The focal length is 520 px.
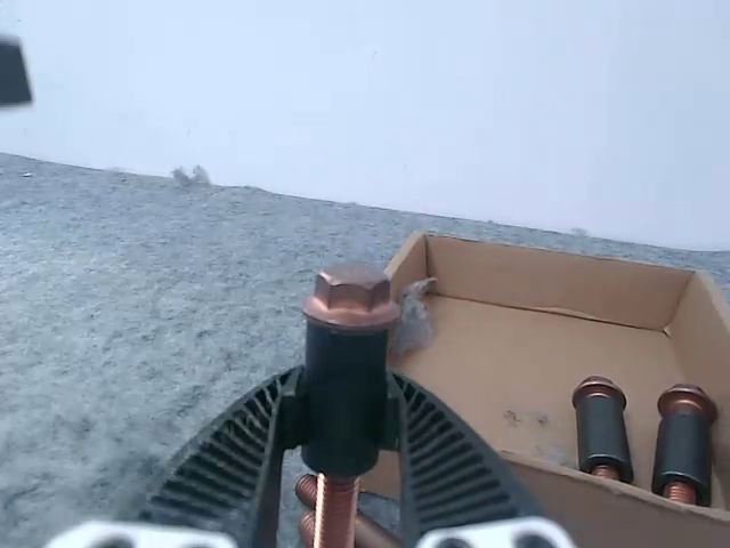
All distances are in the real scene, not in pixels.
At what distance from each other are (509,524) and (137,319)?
302 millimetres

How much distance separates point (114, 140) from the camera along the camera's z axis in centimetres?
57.5

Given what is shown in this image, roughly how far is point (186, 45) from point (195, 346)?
12.84 inches

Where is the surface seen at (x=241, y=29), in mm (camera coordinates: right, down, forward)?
(-106, -216, 462)

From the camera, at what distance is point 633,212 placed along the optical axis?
408 millimetres

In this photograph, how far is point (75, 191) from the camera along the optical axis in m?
0.546

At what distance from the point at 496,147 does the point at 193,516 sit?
0.398 metres

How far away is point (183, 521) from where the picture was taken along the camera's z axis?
77 millimetres

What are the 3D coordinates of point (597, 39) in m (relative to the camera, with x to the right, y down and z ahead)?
(0.166, -0.163, 0.364)

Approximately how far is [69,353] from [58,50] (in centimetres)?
40.2

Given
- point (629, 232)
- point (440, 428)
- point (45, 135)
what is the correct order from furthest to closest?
point (45, 135) → point (629, 232) → point (440, 428)

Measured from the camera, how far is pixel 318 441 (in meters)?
0.119

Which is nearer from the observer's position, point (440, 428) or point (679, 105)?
point (440, 428)

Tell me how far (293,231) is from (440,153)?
0.470 ft

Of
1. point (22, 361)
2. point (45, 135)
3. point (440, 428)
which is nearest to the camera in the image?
point (440, 428)

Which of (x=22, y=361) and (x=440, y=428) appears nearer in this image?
(x=440, y=428)

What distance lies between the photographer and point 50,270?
39.4cm

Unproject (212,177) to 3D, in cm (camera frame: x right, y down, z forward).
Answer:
(-15.5, -9.9, 54.4)

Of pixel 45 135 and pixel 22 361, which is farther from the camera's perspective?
pixel 45 135

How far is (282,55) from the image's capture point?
1.504ft

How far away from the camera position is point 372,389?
0.377ft

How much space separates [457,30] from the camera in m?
0.396

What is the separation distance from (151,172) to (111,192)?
0.050m
